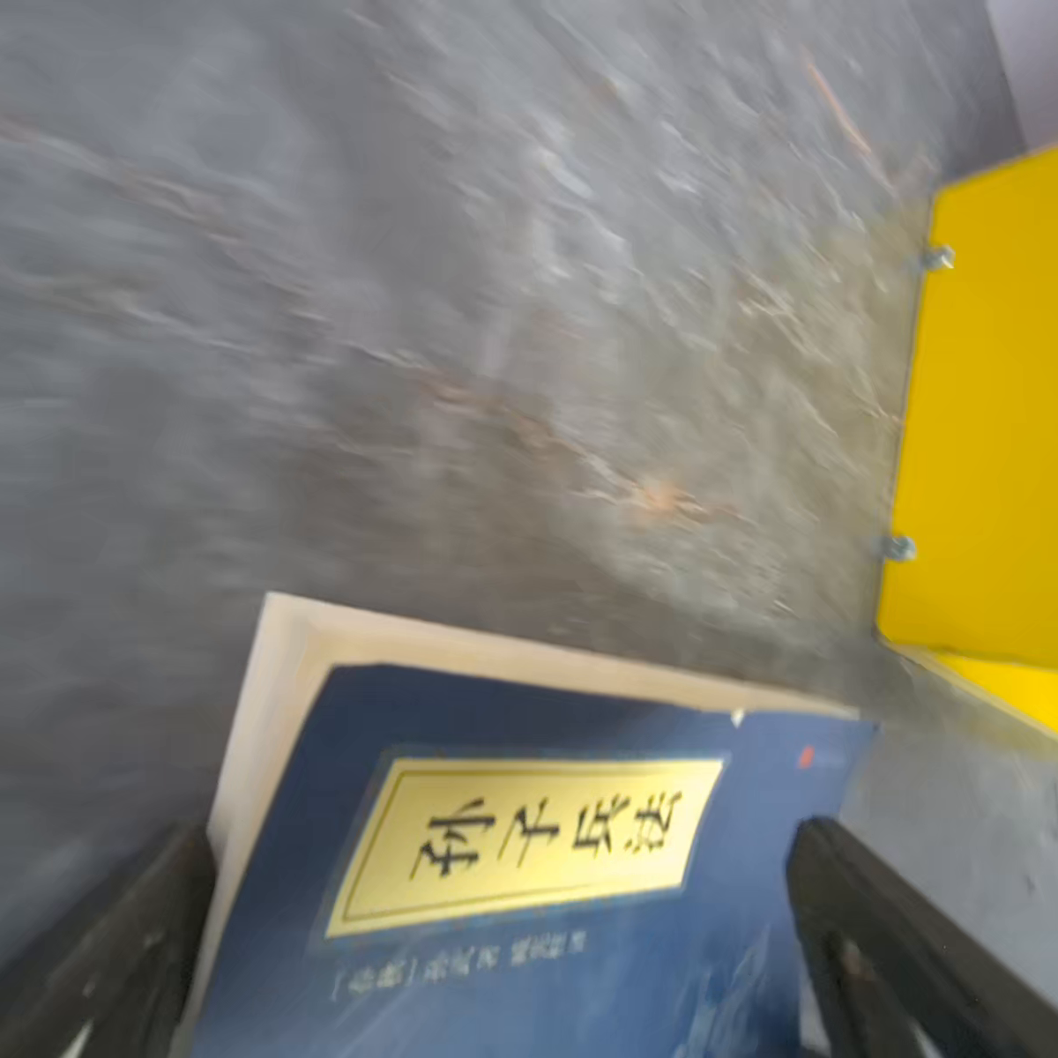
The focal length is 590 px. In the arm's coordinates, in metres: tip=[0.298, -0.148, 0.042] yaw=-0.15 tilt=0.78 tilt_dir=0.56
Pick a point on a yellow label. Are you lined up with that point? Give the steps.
Yellow label: at (485, 835)
Where the gripper would land, going straight down: (457, 845)
Offset right in the picture ~ 0.006 m
Offset up in the picture ~ 0.000 m
Picture right, in the arm's axes = (cos(yaw), sin(yaw)) = (cos(-0.15), sin(-0.15)) = (0.989, -0.149)
Picture up, in the arm's axes = (-sin(yaw), cos(yaw)) = (0.149, 0.989)
Move = offset right * picture right + offset up * picture up = 0.006 * (0.989, -0.149) + 0.000 * (0.149, 0.989) = (0.006, -0.001) m
Goal = tip + move = (0.298, -0.148) + (0.006, -0.001) = (0.304, -0.149) m
Length of the move = sqrt(0.006**2 + (-0.001)**2) = 0.006 m
Lined up (within 0.02 m)? 0.006 < 0.02, so yes
